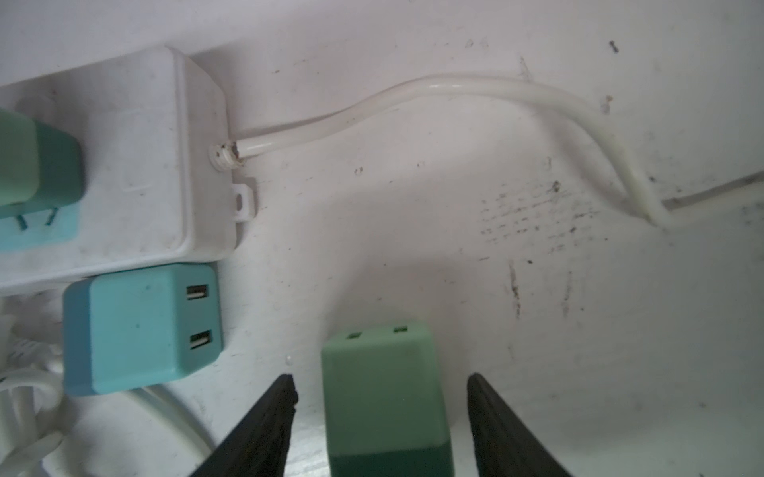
If the gripper swept sideways toward the teal plug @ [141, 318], which of its sides, right or left, would the gripper reach first, as seen from the camera?
Answer:
right
Counting pixel rows from the top of the image, which of the white power strip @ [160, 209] or the teal plug has the lower row index?
Answer:
the white power strip
If the goal is to get the white power strip nearer the photo's vertical midline, should I tap its left or right side?
Answer:
left
Swiping the teal plug toward the gripper: left or right, from the camera's view?
Answer:
right
A graduated filter darkens the photo progressively toward its bottom edge. Which of the teal plug or the white power strip gets darkened more?
Answer:
the teal plug
